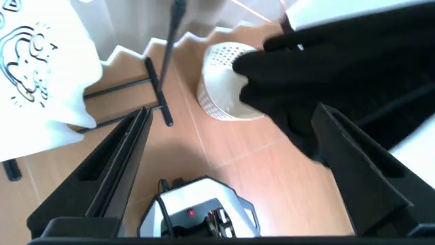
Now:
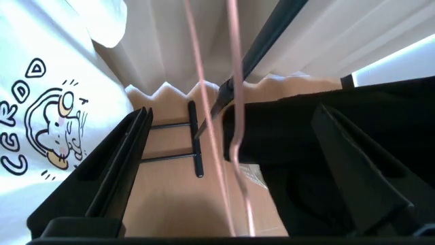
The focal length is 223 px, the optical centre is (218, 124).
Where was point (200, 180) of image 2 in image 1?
[170, 127]
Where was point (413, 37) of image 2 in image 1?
out of view
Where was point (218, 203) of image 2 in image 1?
[191, 144]
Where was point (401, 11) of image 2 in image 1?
out of view
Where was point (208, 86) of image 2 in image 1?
[160, 43]
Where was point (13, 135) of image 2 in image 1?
out of view
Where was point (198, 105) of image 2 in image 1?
[154, 60]
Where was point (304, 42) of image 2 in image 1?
out of view
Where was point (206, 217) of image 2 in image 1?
[183, 159]
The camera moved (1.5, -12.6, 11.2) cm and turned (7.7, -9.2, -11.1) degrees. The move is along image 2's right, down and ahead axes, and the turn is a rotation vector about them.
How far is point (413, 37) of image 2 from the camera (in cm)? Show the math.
Match in image 1: out of view, so can't triangulate
Estimated depth ≈ 91.1 cm
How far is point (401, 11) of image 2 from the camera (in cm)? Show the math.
Match in image 1: out of view, so can't triangulate
Estimated depth ≈ 70.5 cm
